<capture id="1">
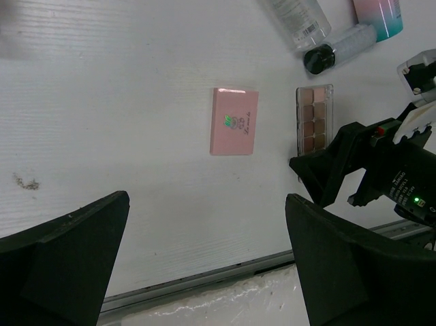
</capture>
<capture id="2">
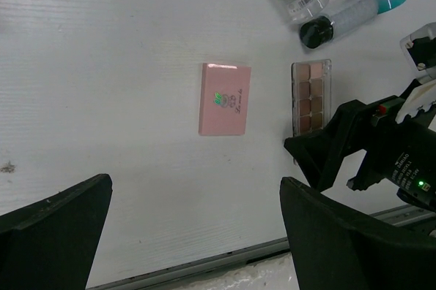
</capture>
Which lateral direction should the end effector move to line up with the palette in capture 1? Right.
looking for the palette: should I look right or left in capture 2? Right.
